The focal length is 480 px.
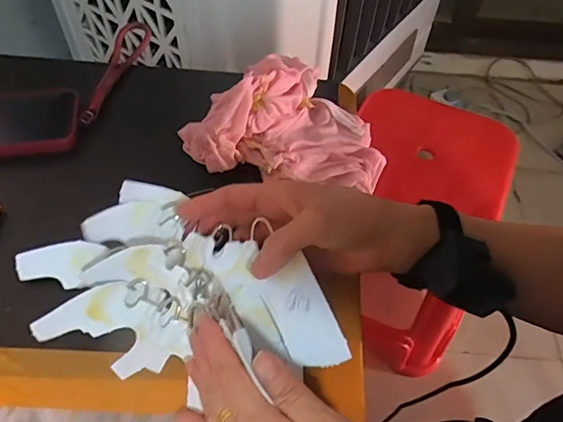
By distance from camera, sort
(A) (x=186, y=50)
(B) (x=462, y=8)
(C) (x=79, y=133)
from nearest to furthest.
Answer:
(C) (x=79, y=133), (A) (x=186, y=50), (B) (x=462, y=8)

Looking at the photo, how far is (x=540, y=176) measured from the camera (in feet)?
4.154

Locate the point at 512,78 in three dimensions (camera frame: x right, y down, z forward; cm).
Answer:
(67.1, -38.5, 138.0)

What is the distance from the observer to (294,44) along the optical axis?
0.640 metres

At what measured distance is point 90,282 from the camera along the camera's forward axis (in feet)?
1.178

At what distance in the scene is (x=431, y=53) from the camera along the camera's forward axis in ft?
4.497

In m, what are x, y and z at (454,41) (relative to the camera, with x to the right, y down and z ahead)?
(0.488, -0.477, 1.340)

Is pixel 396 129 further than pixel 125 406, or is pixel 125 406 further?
pixel 396 129

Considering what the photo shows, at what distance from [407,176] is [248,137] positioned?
42.9 centimetres

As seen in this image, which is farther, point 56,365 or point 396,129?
point 396,129

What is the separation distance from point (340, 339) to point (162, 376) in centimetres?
13.1

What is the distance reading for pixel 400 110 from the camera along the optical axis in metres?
0.826

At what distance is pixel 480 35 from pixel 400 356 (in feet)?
2.967

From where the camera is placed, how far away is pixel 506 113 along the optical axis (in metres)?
1.326

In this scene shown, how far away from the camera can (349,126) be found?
486 millimetres

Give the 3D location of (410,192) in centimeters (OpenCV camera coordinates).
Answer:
(21.5, -3.1, 79.1)

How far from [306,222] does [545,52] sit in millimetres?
1377

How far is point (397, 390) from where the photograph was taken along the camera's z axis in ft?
3.320

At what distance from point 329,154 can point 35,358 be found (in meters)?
0.297

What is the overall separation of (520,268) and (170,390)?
26.6 cm

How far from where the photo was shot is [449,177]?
0.796 m

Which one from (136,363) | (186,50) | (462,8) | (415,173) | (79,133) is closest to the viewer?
(136,363)
